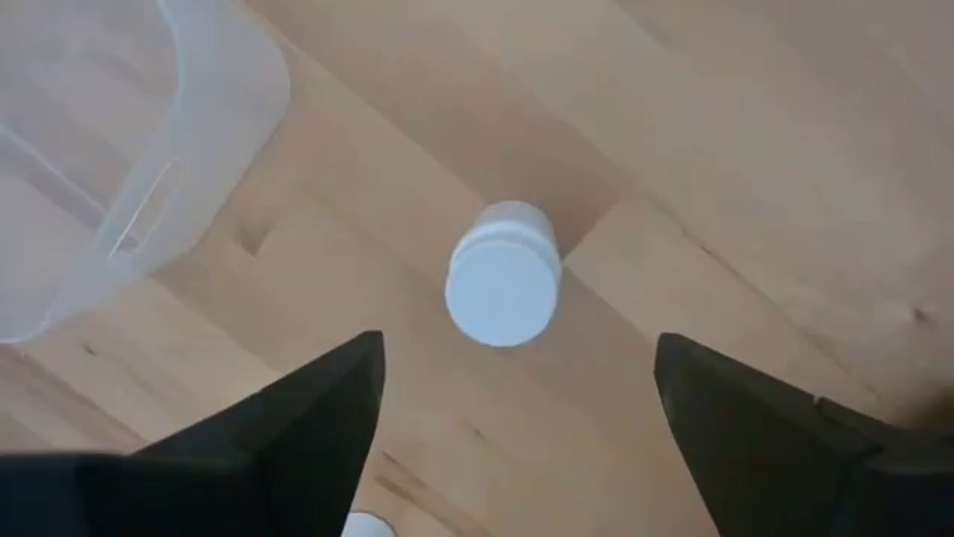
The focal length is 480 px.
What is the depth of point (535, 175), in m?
0.217
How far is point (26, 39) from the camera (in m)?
0.231
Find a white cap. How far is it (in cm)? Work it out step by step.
Location: (504, 279)
Edges: (451, 262), (559, 284)
Apparent size = √((559 − 451)² + (284 − 262)²) = 110 px
Real size ≈ 3.5 cm
Depth = focal length × real size ÷ apparent size = 480 × 3.5 ÷ 110 = 15.3 cm
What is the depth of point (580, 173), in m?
0.214
